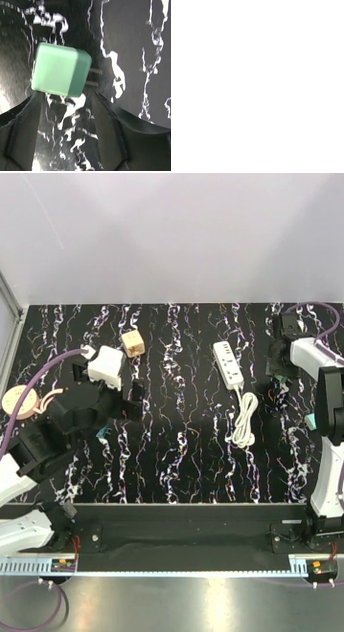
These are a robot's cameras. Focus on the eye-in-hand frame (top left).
How much do the fingers need to go left or right to get in line with the plug at column 60, row 69? No need to be exact. Left 4 mm.
